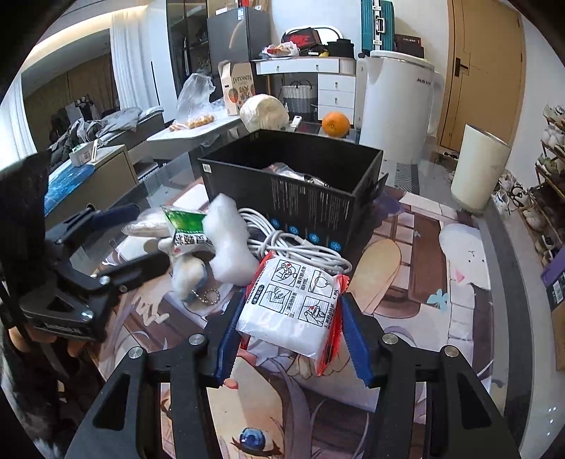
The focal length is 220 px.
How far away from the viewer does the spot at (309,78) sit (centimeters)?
Roughly 172.8 cm from the viewpoint.
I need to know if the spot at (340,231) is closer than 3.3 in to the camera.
no
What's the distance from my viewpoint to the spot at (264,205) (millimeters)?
Close to 204 mm.
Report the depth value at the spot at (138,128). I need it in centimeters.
Estimated at 125.0 cm.
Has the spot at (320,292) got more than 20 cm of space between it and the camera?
no
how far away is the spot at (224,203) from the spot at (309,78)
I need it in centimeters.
I get 227.0 cm.
